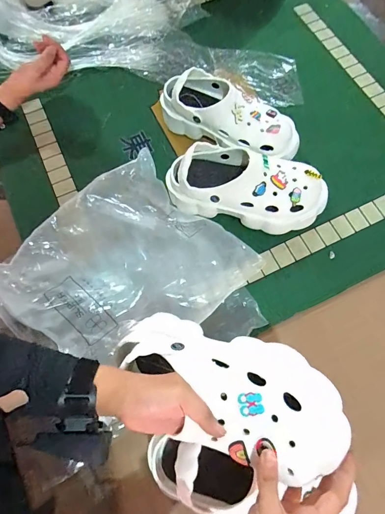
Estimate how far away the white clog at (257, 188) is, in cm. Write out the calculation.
Endpoints: (169, 169), (325, 208)
Physical span ≈ 27.4 cm
Span in the image = √((325 - 169)² + (208 - 169)²) = 161 px
Focal length ≈ 340 px
Depth = focal length · physical span / span in the image = 340 · 27.4 / 161 = 57.9 cm
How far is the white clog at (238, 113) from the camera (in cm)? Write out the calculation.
Endpoints: (161, 92), (299, 141)
Physical span ≈ 27.1 cm
Span in the image = √((299 - 161)² + (141 - 92)²) = 146 px
Depth = focal length · physical span / span in the image = 340 · 27.1 / 146 = 63.1 cm
